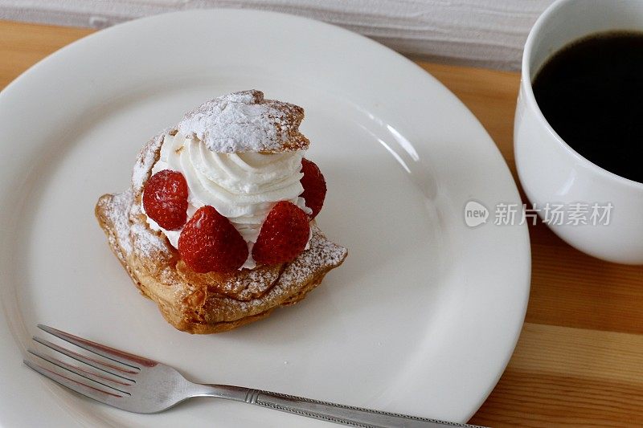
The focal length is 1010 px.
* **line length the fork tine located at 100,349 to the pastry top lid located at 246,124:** 0.09 m
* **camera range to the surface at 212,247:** 0.35 m
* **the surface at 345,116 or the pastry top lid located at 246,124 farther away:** the surface at 345,116
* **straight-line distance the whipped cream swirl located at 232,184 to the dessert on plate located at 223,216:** 0.01 m
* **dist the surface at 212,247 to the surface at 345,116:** 0.10 m
